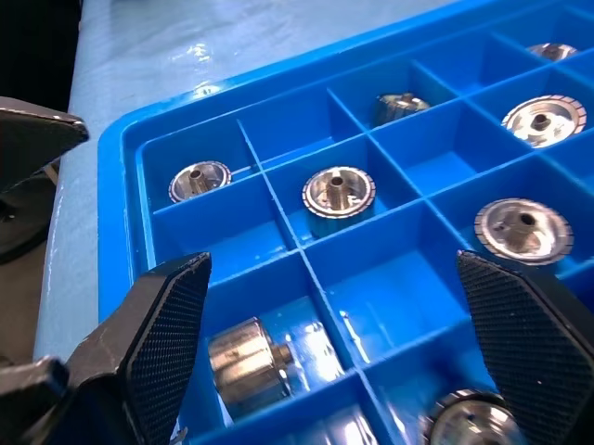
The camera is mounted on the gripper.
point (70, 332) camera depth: 17.8 cm.
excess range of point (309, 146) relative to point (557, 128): 4.6 cm.
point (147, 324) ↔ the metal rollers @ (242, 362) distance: 6.5 cm.
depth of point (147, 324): 6.7 cm.
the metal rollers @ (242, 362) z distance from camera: 12.4 cm.
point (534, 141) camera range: 18.0 cm.
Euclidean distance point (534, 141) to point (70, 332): 24.9 cm.
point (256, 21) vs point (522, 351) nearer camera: Point (522, 351).
